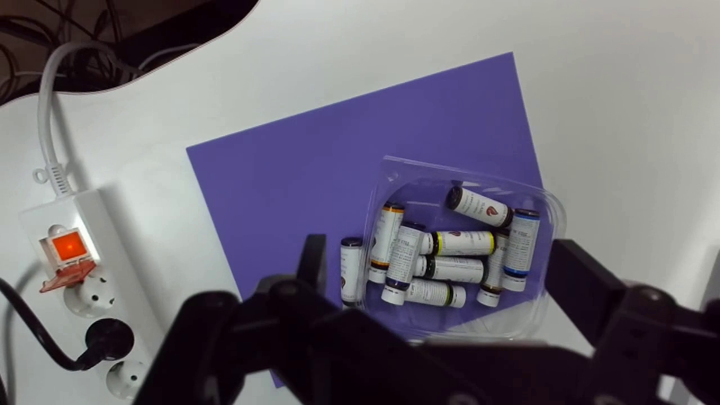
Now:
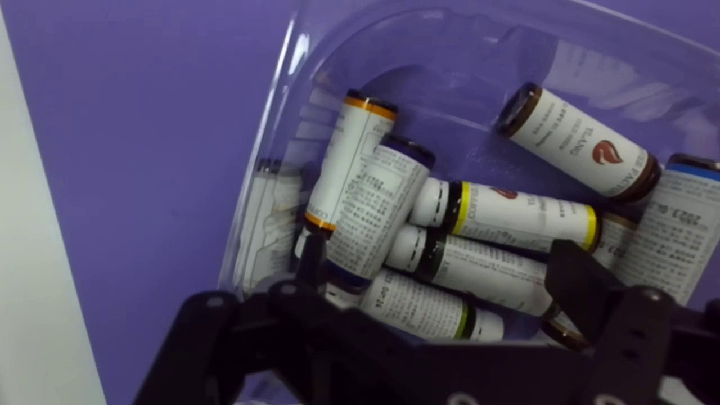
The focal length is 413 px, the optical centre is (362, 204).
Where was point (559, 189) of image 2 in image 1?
[476, 226]
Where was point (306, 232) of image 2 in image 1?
[372, 268]
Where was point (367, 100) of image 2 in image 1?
[391, 207]
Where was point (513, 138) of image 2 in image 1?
[455, 210]
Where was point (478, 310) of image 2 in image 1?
[453, 286]
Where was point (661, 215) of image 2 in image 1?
[514, 234]
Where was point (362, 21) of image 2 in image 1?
[379, 169]
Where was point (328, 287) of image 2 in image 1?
[394, 290]
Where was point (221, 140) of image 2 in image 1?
[320, 233]
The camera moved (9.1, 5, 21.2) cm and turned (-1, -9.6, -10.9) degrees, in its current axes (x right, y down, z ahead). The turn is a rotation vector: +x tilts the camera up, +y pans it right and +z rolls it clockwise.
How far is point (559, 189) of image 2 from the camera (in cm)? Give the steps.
In image 1: (476, 226)
Lens distortion: small
With the camera's turn undone = (476, 226) rotated by (1, 9.6, 10.9) degrees = (548, 249)
Shift in y = 249 - 189 = 60 px
Pixels from centre = 249 - 204 = 45 px
Depth = (focal length * move down - pixels from centre * move ahead) / shift = (413 * 5 - 45 * 21.2) / 60 = (2065 - 954) / 60 = 1111 / 60 = 18.5 cm
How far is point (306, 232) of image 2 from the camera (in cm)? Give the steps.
In image 1: (372, 268)
Lens distortion: small
With the camera's turn undone = (372, 268) rotated by (1, 9.6, 10.9) degrees = (430, 269)
Shift in x = 430 - 306 = 124 px
Pixels from centre = 430 - 362 = 68 px
Depth = (focal length * move right - pixels from centre * move ahead) / shift = (413 * 9.1 - 68 * 21.2) / 124 = (3758.3 - 1441.6) / 124 = 2316.7 / 124 = 18.7 cm
